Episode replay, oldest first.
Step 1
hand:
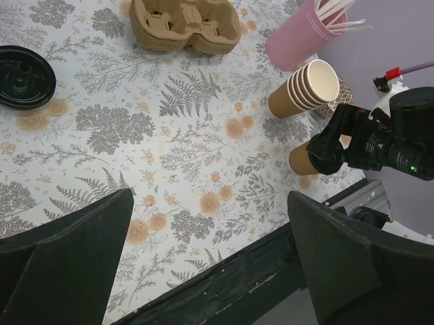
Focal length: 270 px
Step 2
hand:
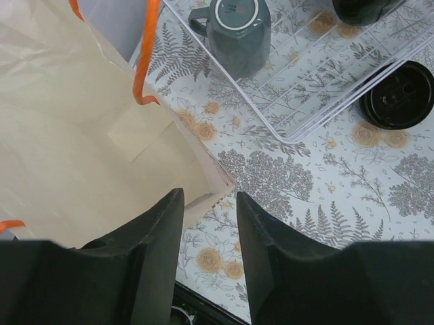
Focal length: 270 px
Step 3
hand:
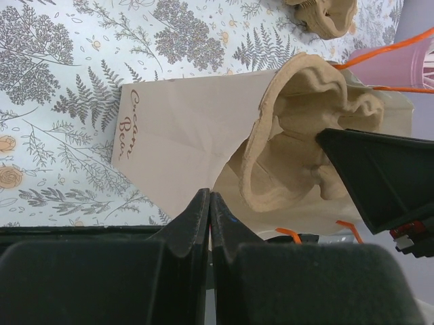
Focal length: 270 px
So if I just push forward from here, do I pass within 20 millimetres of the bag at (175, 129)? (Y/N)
N.
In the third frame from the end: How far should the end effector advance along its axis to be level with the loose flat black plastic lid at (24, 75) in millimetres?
Around 272 millimetres to go.
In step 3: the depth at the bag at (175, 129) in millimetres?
208 millimetres.
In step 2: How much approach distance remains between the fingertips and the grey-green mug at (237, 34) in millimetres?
213 millimetres from the fingertips.
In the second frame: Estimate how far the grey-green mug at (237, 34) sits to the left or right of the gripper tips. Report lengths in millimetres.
Roughly 28 millimetres to the right.
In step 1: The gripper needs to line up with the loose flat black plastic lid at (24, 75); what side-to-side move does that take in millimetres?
It comes to 282 millimetres to the left.
